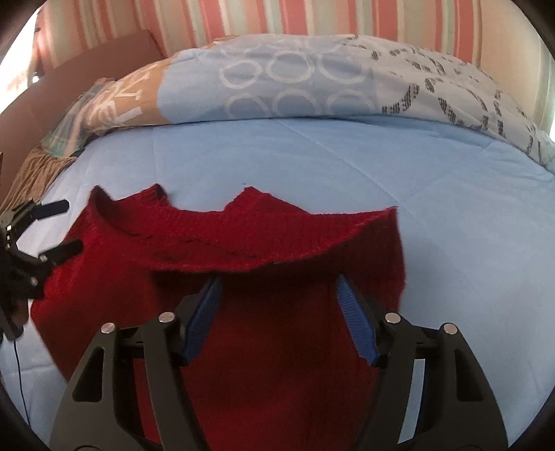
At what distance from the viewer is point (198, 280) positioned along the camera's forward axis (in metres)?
0.155

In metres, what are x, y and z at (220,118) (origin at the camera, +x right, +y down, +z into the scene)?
(-0.123, -0.225, 0.415)

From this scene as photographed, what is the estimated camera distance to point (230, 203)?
22.6 cm

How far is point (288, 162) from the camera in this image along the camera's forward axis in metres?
0.287

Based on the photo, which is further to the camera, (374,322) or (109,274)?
(109,274)

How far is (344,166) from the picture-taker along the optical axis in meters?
0.268

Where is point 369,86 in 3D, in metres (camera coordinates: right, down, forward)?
(0.164, -0.241, 0.300)

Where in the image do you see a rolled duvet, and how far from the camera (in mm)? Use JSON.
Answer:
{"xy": [312, 80], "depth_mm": 324}

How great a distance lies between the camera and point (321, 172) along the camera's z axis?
26.4 cm

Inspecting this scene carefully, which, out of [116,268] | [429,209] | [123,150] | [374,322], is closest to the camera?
[374,322]

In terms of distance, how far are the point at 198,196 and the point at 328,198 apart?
0.533 ft

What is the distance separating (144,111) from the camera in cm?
43.8

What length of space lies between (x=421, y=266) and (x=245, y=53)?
49.4 centimetres

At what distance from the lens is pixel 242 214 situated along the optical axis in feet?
0.652

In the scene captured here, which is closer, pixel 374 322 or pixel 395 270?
pixel 374 322

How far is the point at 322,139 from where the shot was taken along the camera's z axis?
317 millimetres

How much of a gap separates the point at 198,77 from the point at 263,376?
1.745 ft

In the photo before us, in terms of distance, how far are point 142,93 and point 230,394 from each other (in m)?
0.662
